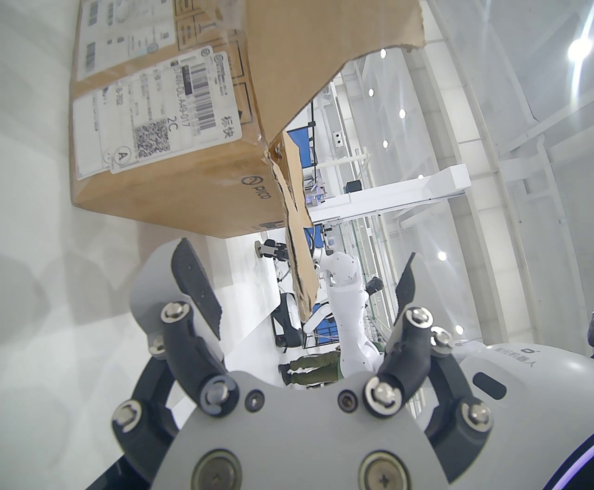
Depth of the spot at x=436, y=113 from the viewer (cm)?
479.2 cm

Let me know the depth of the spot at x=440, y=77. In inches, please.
175.4 in

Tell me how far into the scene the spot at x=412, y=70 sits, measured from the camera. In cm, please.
494.3 cm

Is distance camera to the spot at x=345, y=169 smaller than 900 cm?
yes

